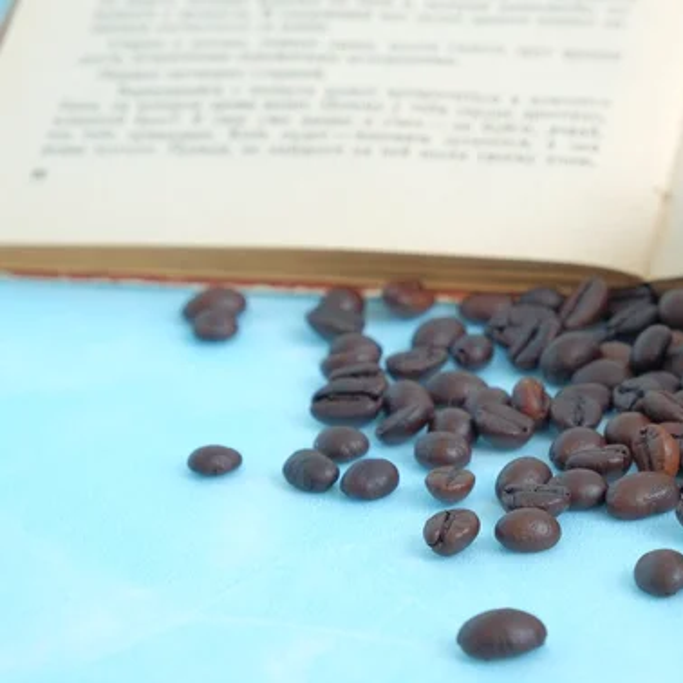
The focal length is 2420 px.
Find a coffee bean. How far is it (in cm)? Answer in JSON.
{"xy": [501, 635], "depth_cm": 29.8}
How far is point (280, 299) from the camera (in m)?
0.41
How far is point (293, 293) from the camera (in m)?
0.41
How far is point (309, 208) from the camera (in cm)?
40.7
